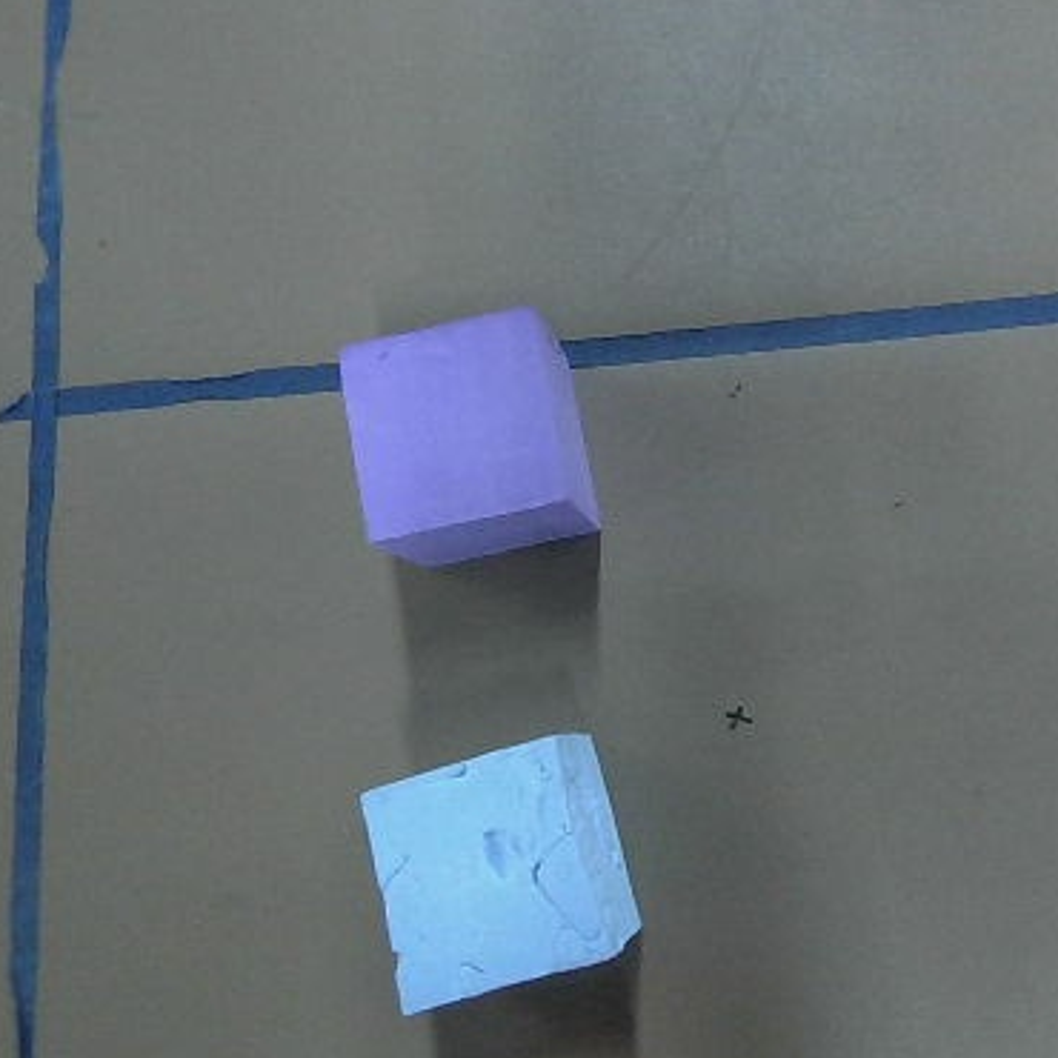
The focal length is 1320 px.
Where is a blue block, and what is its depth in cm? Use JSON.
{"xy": [501, 870], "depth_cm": 36.0}
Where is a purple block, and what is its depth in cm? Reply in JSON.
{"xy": [467, 430], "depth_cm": 38.1}
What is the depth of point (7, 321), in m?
0.468
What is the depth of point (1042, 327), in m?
0.431
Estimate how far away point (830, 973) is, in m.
0.401
